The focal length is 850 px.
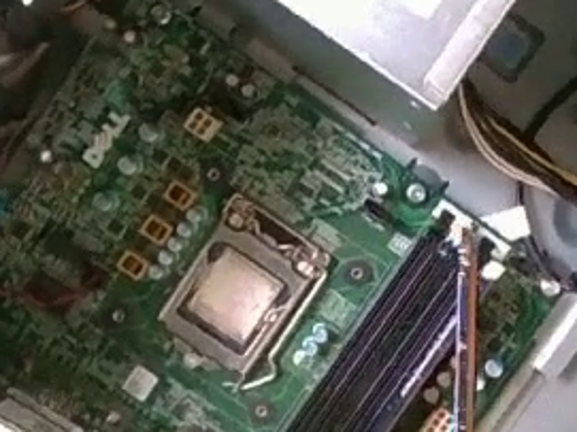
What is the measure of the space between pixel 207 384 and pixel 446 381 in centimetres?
10.6

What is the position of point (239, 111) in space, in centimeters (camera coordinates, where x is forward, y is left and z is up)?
(37.1, 2.0, 4.4)

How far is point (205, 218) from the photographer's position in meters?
0.38

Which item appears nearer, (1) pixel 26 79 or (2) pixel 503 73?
(1) pixel 26 79

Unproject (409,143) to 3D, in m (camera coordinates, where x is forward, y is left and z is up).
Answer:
(0.373, -0.054, 0.032)

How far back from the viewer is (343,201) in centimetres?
36.9

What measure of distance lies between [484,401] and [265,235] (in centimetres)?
12.2

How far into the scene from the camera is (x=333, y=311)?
1.215 ft

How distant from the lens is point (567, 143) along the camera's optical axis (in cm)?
36.7

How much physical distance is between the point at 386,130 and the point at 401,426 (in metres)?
0.13

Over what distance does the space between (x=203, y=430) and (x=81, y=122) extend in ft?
0.47

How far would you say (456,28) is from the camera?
222mm

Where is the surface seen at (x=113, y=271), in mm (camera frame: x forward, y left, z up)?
(380, 75, -25)

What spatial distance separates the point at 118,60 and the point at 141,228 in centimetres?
7.2

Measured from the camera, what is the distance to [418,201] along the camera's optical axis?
364 mm

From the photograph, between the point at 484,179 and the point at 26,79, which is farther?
the point at 484,179

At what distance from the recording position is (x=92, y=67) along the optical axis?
0.38 m

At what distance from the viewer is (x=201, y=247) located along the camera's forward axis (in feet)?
1.23

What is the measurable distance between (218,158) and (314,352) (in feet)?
0.31

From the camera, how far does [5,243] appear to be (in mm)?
385

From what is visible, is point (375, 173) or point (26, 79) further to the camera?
point (375, 173)
